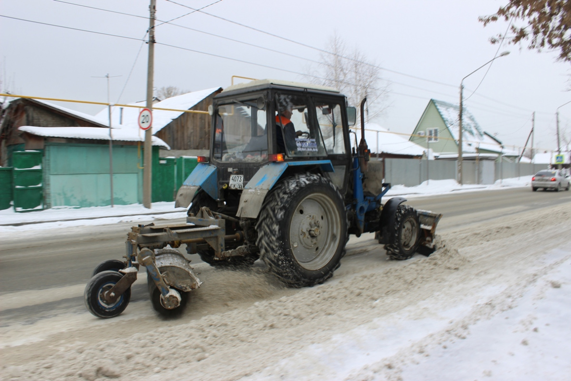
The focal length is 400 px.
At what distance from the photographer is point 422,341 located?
123 inches

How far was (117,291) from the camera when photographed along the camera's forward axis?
3.70 meters

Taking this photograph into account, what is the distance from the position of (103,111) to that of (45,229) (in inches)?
580

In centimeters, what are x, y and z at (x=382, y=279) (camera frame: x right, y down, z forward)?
(119, 108, 493)

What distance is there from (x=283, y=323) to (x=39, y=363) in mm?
1888

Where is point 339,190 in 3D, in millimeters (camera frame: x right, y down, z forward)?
(723, 0, 5453)

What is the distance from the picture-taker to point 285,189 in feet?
14.6

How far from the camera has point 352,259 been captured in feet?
20.0

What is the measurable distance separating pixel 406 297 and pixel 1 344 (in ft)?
12.2

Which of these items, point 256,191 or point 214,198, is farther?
point 214,198

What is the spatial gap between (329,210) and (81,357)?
3.03 meters

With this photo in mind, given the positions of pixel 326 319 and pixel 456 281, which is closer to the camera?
pixel 326 319

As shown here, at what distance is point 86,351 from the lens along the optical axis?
3.04 metres

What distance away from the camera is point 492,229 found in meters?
8.62

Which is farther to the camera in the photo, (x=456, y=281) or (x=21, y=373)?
(x=456, y=281)

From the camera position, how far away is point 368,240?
25.0ft

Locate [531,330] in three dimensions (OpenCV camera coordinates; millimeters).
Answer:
(1957, 1113, 3217)

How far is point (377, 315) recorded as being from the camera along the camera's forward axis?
3.76 meters

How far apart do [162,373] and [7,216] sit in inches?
421

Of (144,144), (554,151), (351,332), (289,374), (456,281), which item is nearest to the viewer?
(289,374)

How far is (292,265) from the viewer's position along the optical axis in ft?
14.4

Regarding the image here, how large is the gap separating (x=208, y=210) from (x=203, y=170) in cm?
89

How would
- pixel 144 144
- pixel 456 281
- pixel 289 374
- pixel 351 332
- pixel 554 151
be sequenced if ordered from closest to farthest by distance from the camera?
pixel 289 374, pixel 351 332, pixel 456 281, pixel 144 144, pixel 554 151
